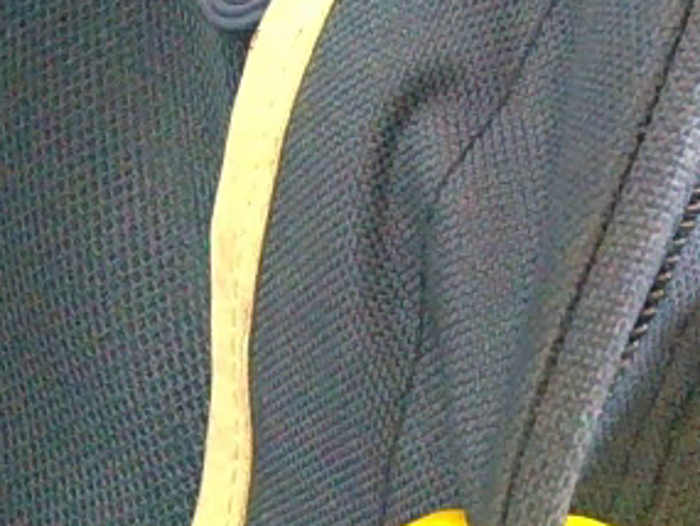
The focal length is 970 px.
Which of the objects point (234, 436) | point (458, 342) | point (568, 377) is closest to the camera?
point (568, 377)

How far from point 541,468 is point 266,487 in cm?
5.7

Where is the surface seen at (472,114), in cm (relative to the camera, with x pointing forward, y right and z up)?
(11.4, 1.5, 1.8)

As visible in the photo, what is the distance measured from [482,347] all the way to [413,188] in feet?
0.076

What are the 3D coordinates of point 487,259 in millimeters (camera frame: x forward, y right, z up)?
(108, 16, 0)

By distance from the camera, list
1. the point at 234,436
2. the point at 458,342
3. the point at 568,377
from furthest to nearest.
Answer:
the point at 234,436
the point at 458,342
the point at 568,377

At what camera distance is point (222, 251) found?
134 mm

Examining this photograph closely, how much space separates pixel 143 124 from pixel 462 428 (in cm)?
7.3

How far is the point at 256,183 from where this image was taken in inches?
5.13

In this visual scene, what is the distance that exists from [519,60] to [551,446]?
5.0 centimetres

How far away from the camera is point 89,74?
6.11 inches

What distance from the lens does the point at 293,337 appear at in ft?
0.417

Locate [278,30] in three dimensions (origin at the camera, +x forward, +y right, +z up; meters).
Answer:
(0.129, -0.009, 0.031)

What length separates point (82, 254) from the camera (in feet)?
0.498

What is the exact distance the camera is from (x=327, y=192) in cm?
12.3

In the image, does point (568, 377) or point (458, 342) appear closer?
point (568, 377)

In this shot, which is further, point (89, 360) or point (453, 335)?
point (89, 360)

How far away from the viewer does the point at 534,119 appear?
108mm

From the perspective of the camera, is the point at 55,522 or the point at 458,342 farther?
the point at 55,522

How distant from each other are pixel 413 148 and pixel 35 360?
73 millimetres

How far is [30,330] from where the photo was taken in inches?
6.19

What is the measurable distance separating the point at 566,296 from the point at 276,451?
2.24 inches

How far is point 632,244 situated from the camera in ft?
0.271
